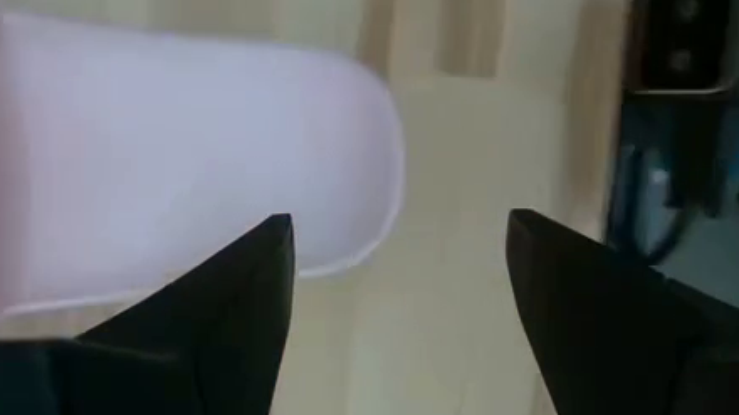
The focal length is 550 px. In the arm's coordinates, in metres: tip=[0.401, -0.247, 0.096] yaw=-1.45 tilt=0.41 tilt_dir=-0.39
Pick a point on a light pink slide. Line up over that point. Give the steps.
Light pink slide: pixel (56, 155)
Going straight down, the gripper lands at: (331, 195)
Offset right in the picture ≈ -0.094 m
Offset up in the picture ≈ 0.015 m
Picture right, in the arm's axes = (cos(yaw), sin(yaw)) = (cos(-1.45), sin(-1.45)) = (0.121, -0.993)
Picture up, in the arm's axes = (-sin(yaw), cos(yaw)) = (0.993, 0.121)
Move = offset right · picture right + offset up · picture up = -0.094 · (0.121, -0.993) + 0.015 · (0.993, 0.121) = (0.004, 0.095) m
New position = tip + move = (0.401, -0.247) + (0.004, 0.095) = (0.405, -0.152) m
Distance to move = √(0.004² + 0.095²) = 0.095 m
Lined up to begin with (within 0.02 m)? 0.095 ≥ 0.02, so no
